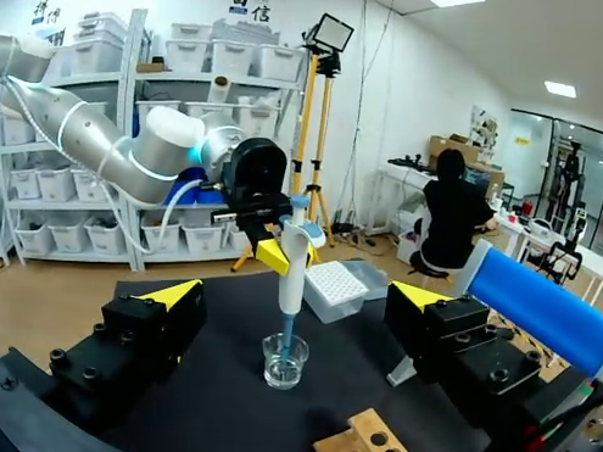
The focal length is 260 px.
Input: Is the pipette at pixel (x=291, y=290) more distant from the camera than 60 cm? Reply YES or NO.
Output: NO
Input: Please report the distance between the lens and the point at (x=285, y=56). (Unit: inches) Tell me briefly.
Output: The z-distance from the camera to the point at (x=285, y=56) is 55.3 in.
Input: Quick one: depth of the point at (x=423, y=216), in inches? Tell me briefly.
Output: Along the camera's viewing axis, the point at (x=423, y=216) is 66.6 in out.
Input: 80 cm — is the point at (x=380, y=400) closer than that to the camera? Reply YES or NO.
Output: YES
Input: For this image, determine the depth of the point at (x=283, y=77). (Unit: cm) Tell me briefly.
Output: Seen from the camera, the point at (x=283, y=77) lies at a depth of 148.8 cm.
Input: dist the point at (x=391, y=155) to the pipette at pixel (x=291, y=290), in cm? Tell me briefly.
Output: From the point at (x=391, y=155) to the pipette at pixel (x=291, y=290) it is 287.2 cm.
